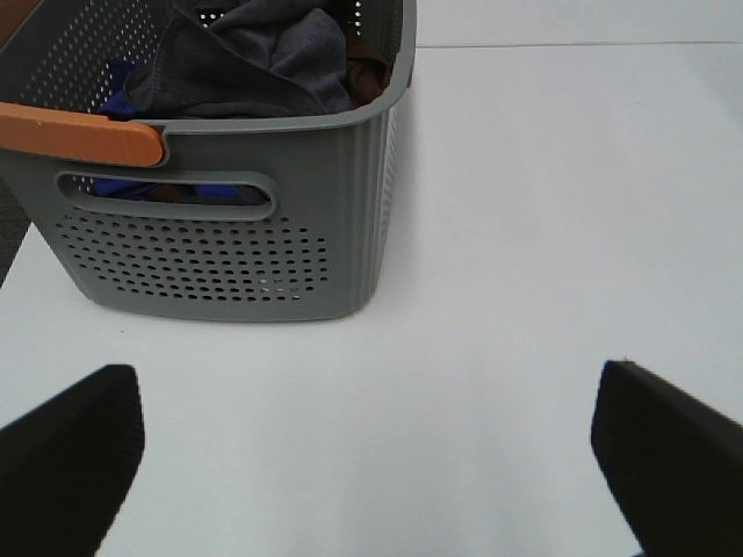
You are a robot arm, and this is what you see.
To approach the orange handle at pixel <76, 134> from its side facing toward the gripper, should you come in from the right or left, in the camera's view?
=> right
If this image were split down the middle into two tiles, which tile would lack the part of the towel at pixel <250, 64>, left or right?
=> right
